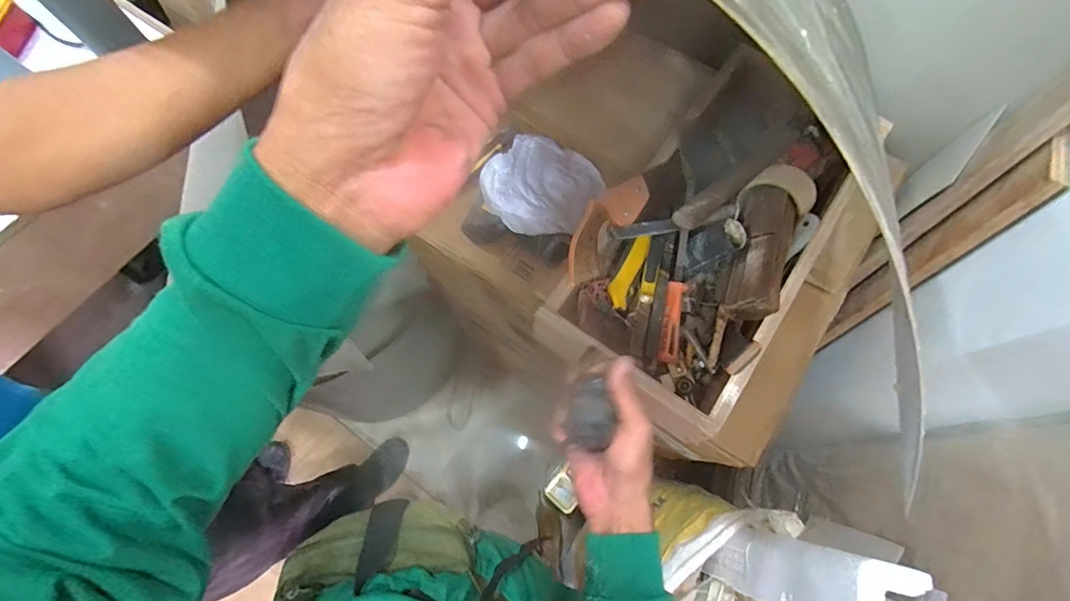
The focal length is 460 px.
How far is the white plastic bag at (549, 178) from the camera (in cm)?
70.0
